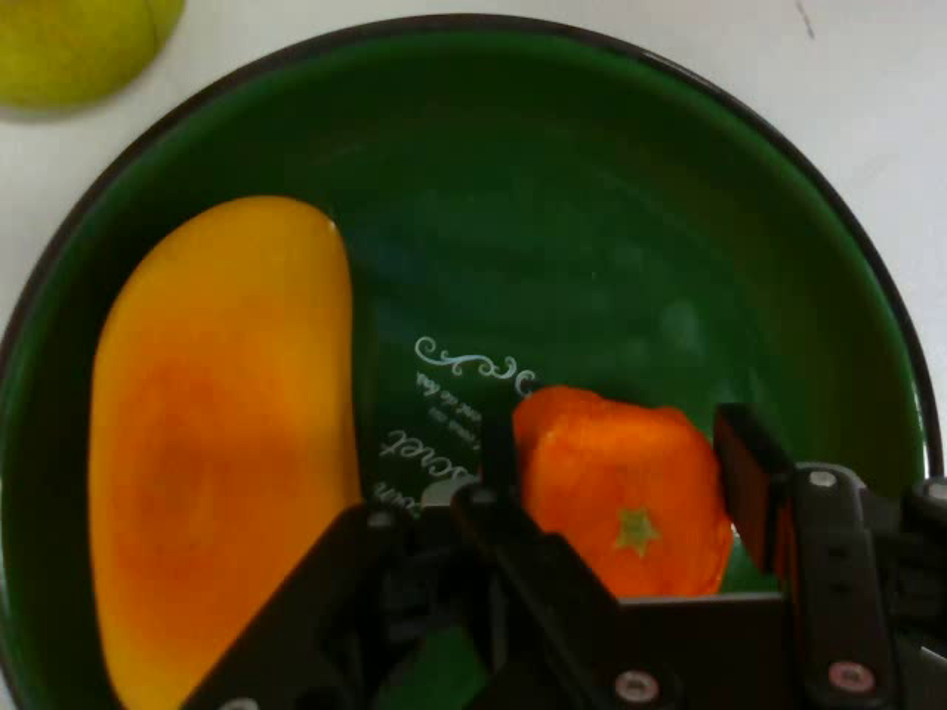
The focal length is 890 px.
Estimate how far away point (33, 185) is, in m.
0.242
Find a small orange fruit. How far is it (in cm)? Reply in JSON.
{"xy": [628, 502], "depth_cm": 17.7}
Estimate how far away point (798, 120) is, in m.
0.251
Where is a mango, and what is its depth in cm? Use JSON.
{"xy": [222, 443], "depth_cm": 19.1}
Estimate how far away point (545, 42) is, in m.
0.207
